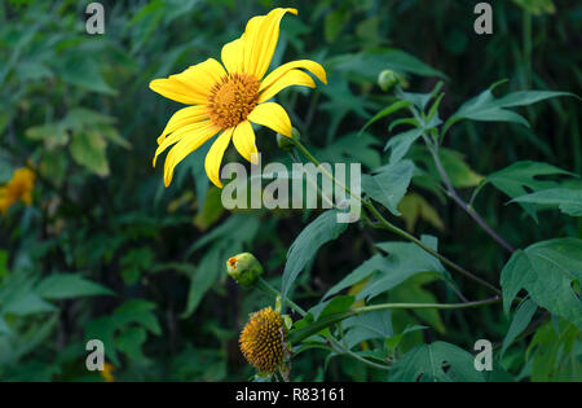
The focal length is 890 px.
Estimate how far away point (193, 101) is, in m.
0.471
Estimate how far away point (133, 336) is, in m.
0.722
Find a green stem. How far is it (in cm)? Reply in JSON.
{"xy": [392, 226], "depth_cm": 43.7}
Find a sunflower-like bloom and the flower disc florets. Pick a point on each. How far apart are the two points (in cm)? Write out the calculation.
Sunflower-like bloom: pixel (230, 97), depth ≈ 44.4 cm
Flower disc florets: pixel (264, 341), depth ≈ 42.4 cm
Offset across the image ≈ 11.9 cm
Depth offset = 44.4 - 42.4 = 2.0 cm
Straight-line distance = √(offset across the image² + depth offset²) = √(11.9² + 2.0²) = 12.1 cm
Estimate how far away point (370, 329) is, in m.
0.487
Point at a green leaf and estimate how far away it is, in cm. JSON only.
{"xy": [498, 105], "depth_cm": 52.5}
